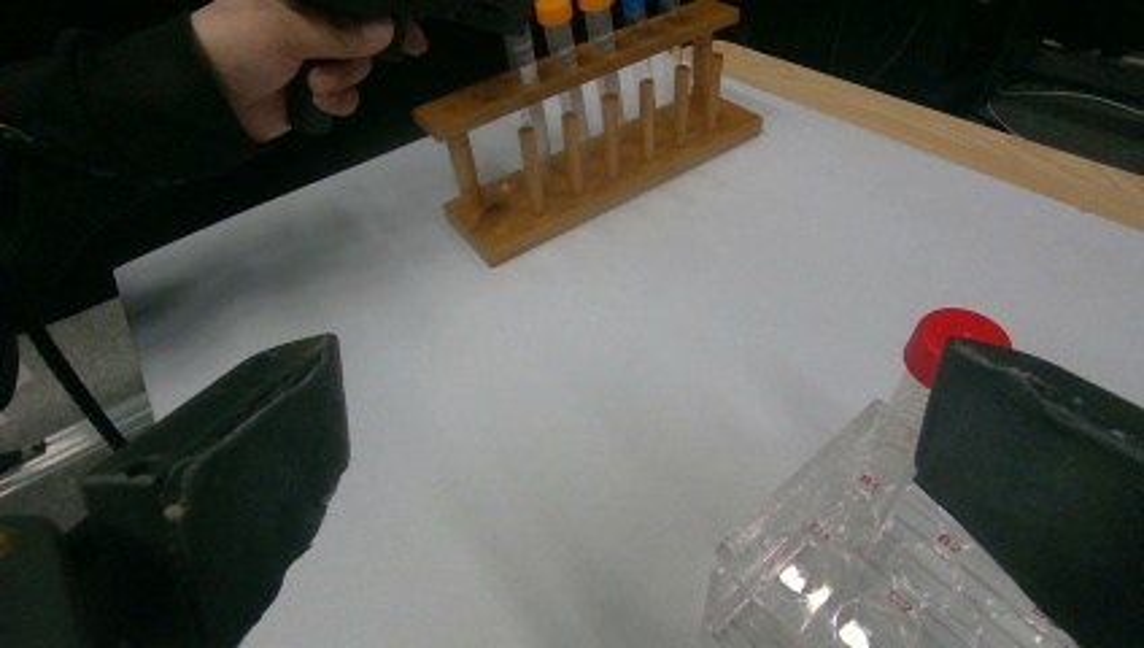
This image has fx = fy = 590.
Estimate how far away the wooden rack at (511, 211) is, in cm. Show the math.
True span ≈ 19.5 cm
Edges: (459, 185), (719, 81)
Apparent span = sqrt((719 - 459)^2 + (185 - 81)^2) = 280 px
Distance from the camera = focal length * true span / apparent span = 590 * 19.5 / 280 = 41.1 cm
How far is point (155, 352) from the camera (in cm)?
35.0
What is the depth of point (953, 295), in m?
0.32
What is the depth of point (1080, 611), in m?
0.07
